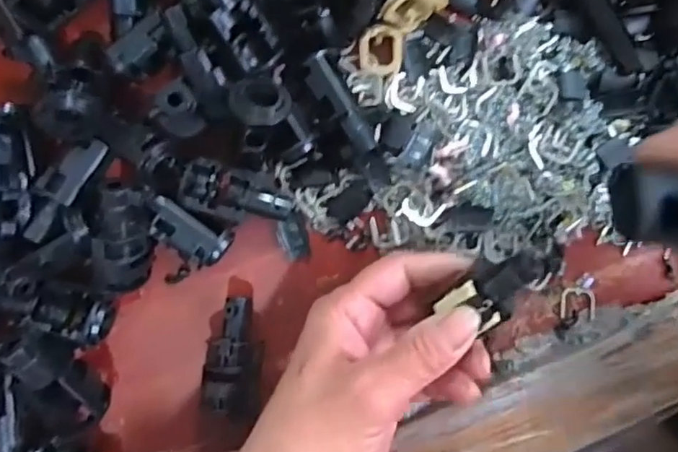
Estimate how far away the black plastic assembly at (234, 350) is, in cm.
27.5
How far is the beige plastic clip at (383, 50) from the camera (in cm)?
29.6
